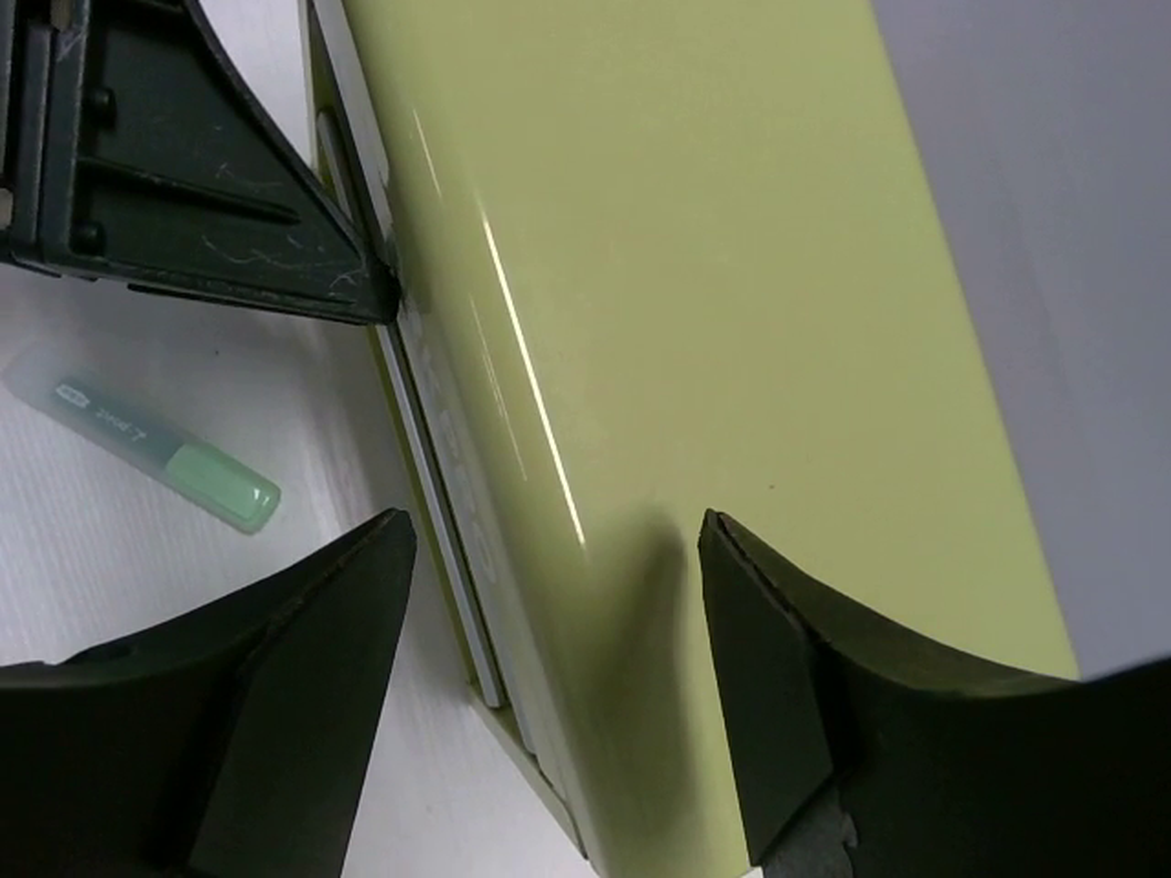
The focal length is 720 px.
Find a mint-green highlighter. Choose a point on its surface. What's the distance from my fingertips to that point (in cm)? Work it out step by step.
Where the fingertips would meet: at (555, 529), depth ≈ 14.9 cm
Mint-green highlighter: at (147, 439), depth ≈ 30.1 cm
Forward = object depth - fingertip depth = 30.1 - 14.9 = 15.2 cm
Right of the fingertips ≈ -18.0 cm
Down from the fingertips ≈ -2.1 cm
Straight-line distance = sqrt(forward^2 + right^2 + down^2) = sqrt(15.2^2 + (-18.0)^2 + (-2.1)^2) = 23.7 cm
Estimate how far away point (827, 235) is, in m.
0.186
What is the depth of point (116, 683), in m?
0.060
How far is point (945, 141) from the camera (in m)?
0.385
